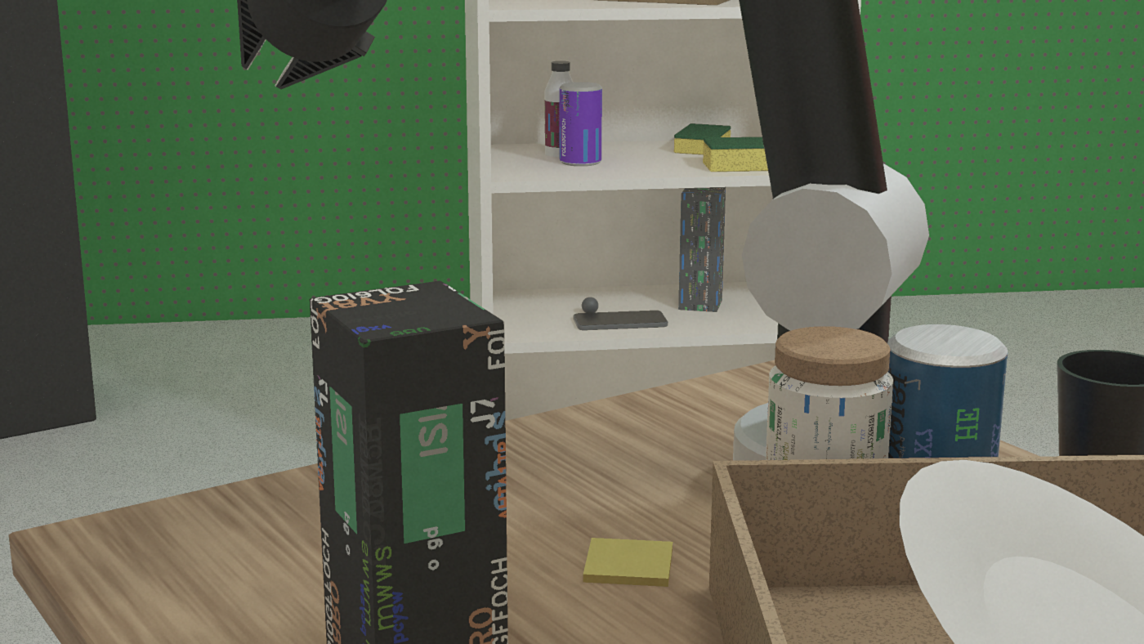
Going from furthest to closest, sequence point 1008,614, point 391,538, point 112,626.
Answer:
point 112,626, point 391,538, point 1008,614

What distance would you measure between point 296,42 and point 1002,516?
523 mm

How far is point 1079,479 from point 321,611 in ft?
1.347

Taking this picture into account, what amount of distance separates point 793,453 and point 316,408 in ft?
0.883

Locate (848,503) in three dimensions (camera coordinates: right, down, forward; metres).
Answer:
(0.148, 0.097, 0.851)

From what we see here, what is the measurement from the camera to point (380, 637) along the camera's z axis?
2.367ft

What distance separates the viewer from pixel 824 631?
0.817m

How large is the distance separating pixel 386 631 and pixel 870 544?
0.923 feet

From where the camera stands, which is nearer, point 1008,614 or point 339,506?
point 1008,614

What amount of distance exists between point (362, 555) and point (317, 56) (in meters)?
0.398

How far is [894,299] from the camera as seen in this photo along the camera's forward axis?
3598 millimetres

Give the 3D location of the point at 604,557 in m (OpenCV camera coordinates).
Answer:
(0.018, 0.132, 0.894)

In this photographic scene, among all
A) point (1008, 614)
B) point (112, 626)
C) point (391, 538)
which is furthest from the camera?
point (112, 626)

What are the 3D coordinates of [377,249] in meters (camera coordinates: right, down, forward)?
(-0.421, -0.156, 3.436)

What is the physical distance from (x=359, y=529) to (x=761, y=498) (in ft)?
0.773

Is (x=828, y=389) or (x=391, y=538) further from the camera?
(x=828, y=389)

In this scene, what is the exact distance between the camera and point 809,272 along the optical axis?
930mm

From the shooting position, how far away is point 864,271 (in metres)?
0.915

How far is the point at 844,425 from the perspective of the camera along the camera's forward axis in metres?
0.853

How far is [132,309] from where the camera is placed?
11.176 feet

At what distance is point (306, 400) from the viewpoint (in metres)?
2.966

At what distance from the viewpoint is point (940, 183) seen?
355.5 cm
